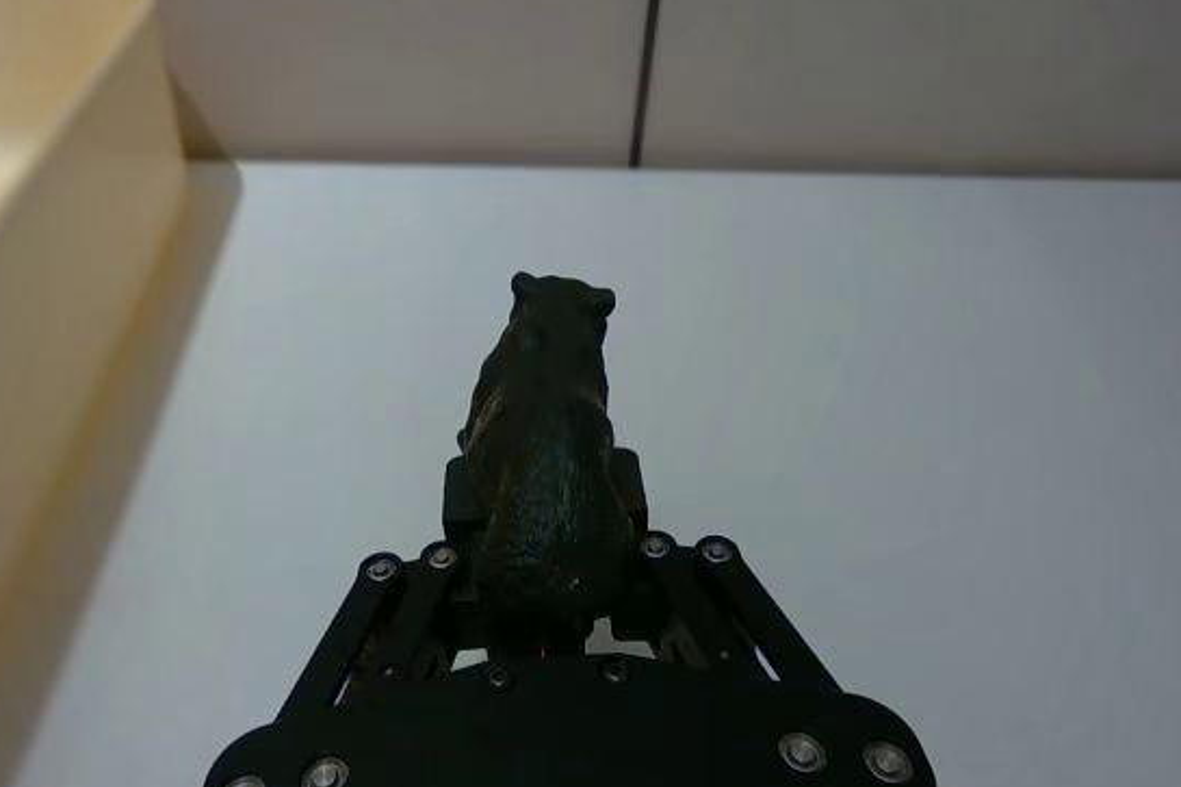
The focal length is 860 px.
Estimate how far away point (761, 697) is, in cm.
11.3
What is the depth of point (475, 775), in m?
0.102
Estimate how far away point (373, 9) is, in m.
0.308
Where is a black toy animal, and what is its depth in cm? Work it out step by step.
Location: (536, 439)
Edge pixels: (469, 468), (609, 457)
Apparent size = √((609 − 469)² + (468 − 457)²) = 140 px
True size ≈ 2.6 cm
Depth = focal length × true size / apparent size = 860 × 2.6 / 140 = 16.0 cm
